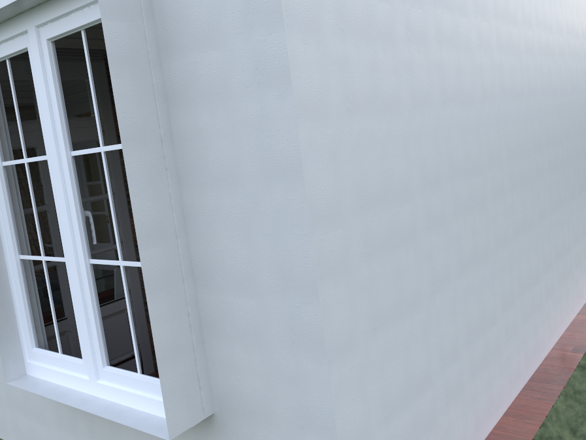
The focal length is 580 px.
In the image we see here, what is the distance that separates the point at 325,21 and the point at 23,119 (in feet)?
34.7

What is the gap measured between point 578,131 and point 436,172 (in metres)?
3.12

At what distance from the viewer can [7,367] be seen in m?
3.48

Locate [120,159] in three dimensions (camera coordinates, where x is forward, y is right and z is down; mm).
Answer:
(4940, -1469, -519)

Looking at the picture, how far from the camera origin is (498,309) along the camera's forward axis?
3646 mm

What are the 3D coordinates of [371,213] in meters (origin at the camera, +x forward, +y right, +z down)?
(2.48, 0.34, -0.03)

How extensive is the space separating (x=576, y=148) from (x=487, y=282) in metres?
2.53

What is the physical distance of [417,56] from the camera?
284cm

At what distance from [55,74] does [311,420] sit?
6.58ft

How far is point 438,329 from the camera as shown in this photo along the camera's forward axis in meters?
2.97

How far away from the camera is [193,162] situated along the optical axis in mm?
2482

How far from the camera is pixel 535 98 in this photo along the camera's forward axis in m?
4.34

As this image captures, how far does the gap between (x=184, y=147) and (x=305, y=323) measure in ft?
2.99

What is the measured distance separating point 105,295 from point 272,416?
9.17 feet

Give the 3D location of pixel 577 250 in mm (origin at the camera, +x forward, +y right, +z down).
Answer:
(5234, 2593, 274)

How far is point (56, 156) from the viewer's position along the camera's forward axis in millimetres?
2898

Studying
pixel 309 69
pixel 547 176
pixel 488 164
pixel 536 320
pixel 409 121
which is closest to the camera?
pixel 309 69

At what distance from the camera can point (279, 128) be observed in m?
2.15

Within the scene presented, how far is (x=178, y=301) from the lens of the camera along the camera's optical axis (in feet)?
8.39

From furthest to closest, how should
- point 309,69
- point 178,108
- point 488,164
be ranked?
1. point 488,164
2. point 178,108
3. point 309,69

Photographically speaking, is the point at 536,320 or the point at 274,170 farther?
the point at 536,320

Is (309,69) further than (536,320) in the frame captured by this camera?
No

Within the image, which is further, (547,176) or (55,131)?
(547,176)
